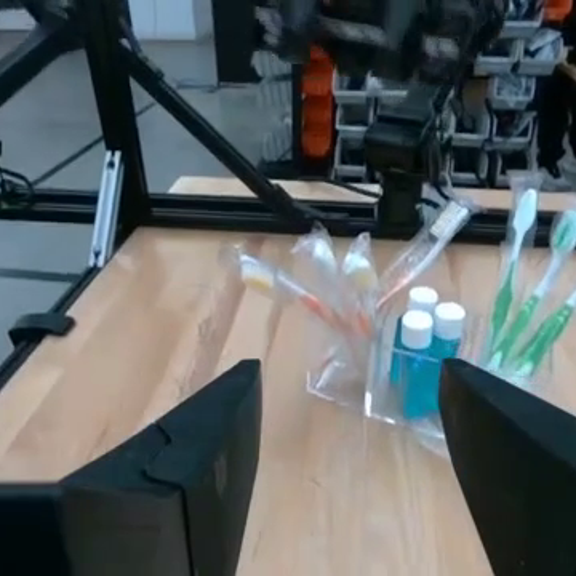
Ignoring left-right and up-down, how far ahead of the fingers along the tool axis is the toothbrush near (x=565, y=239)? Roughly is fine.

0.26 metres

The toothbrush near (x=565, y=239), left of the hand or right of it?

Right

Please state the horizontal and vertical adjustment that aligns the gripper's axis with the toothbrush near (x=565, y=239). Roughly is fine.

0.18 metres right, 0.04 metres down

